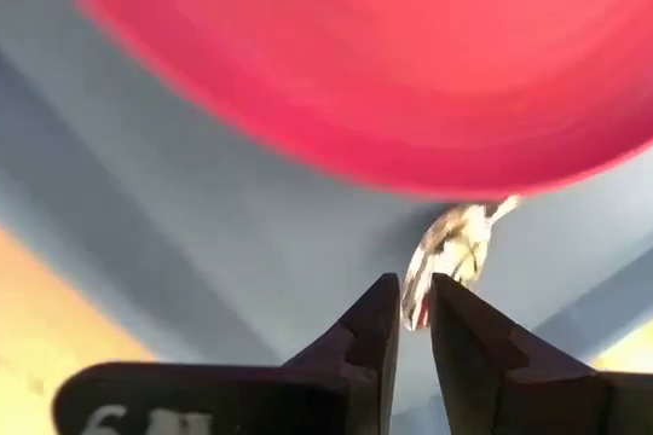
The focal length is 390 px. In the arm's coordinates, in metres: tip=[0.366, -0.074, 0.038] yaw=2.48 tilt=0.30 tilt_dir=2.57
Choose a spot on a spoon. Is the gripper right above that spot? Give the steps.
Spoon: pixel (451, 245)
Going straight down, the gripper lands at: (370, 239)
Offset right in the picture: about 0.029 m
Offset up in the picture: about -0.003 m
Picture right, in the arm's axes = (cos(yaw), sin(yaw)) = (cos(2.48), sin(2.48)) = (-0.789, 0.614)
Picture up, in the arm's axes = (-sin(yaw), cos(yaw)) = (-0.614, -0.789)
Move = offset right * picture right + offset up * picture up = 0.029 * (-0.789, 0.614) + (-0.003) * (-0.614, -0.789) = (-0.021, 0.020) m
Target = tip + move = (0.366, -0.074) + (-0.021, 0.020) = (0.345, -0.054) m
Distance to move = sqrt((-0.021)^2 + 0.020^2) = 0.029 m
Lined up (within 0.02 m)? 0.029 >= 0.02, so no
